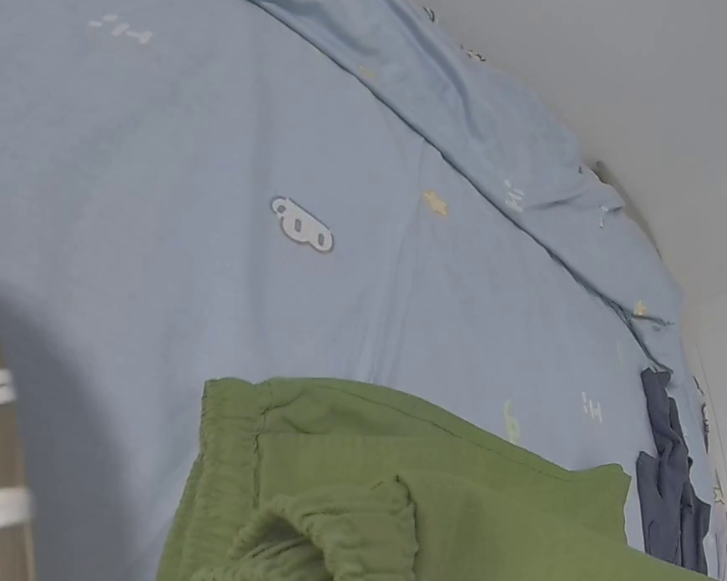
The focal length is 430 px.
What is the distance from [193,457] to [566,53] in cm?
159.5

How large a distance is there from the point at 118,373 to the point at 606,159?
1.73 meters

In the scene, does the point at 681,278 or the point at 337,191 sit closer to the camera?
the point at 337,191

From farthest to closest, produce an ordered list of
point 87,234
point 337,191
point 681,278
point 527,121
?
point 681,278
point 527,121
point 337,191
point 87,234

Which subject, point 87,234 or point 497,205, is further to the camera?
point 497,205

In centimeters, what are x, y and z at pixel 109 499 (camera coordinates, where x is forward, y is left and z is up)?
(14.7, 10.7, -8.0)

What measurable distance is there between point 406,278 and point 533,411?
178 millimetres

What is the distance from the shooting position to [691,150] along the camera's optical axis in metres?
1.38

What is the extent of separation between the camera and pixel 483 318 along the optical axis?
1.326 ft

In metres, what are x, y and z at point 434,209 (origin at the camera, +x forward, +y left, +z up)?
(0.448, -0.071, 0.083)

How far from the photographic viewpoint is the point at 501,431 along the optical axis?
1.103 ft

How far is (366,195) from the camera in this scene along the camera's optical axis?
0.38 m

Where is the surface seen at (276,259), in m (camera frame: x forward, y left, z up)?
(0.278, 0.054, 0.021)

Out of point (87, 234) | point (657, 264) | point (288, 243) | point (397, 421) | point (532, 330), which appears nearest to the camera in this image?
point (87, 234)

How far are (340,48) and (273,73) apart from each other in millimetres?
136

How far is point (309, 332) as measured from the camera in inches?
10.32

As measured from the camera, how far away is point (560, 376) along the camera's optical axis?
0.46m

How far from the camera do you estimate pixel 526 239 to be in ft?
1.90

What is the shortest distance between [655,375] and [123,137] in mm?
837

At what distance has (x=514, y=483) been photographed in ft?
0.95

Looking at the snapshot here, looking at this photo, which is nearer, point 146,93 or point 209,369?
point 209,369

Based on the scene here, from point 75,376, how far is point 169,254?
3.40 inches

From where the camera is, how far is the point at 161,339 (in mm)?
201
